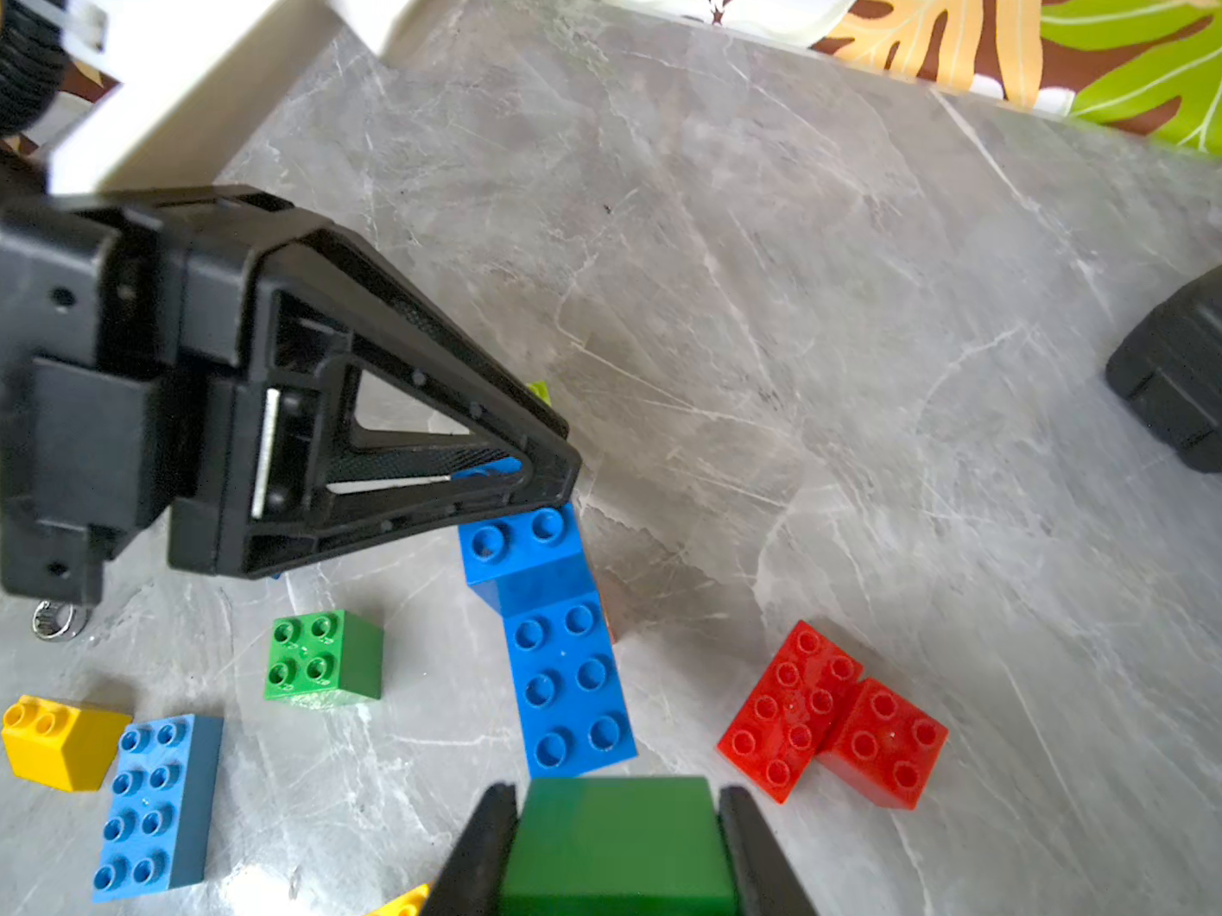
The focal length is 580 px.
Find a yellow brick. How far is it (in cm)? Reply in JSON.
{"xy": [60, 740], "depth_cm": 24.9}
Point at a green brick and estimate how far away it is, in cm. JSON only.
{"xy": [617, 891], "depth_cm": 7.5}
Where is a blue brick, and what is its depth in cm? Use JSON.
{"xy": [157, 826], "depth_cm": 23.8}
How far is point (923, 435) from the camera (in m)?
0.308
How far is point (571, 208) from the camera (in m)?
0.396
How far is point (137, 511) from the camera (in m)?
0.101
